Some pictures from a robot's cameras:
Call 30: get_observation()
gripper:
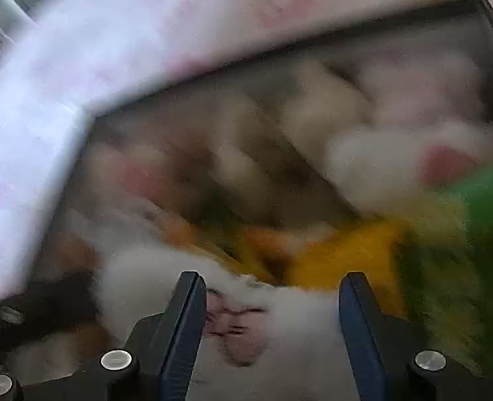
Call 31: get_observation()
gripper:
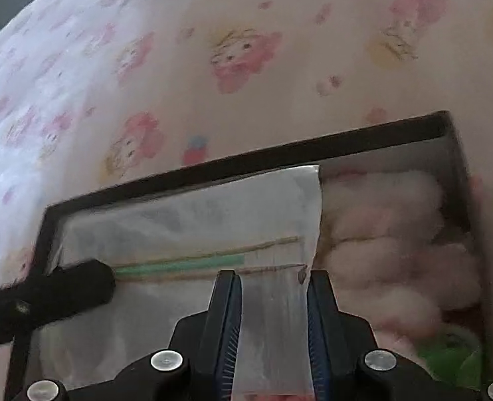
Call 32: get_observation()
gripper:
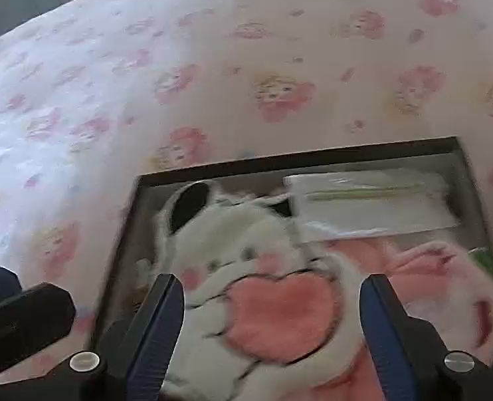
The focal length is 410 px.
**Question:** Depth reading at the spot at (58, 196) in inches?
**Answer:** Approximately 22 inches.

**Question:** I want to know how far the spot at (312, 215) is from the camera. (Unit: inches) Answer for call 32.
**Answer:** Approximately 11 inches.

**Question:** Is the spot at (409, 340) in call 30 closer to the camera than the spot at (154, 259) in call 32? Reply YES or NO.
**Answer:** YES.

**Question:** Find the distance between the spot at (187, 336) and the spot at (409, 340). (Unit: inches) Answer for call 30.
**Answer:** Approximately 2 inches.

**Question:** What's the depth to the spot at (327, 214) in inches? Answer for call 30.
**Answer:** Approximately 8 inches.

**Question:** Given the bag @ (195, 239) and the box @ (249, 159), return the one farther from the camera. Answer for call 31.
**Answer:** The box.

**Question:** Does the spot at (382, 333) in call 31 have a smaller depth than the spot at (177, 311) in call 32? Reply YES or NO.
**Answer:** NO.

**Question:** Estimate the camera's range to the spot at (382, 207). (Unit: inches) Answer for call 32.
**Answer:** Approximately 11 inches.

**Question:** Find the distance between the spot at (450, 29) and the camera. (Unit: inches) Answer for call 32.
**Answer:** Approximately 18 inches.

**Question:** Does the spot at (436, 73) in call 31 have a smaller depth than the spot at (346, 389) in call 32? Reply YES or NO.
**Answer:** NO.

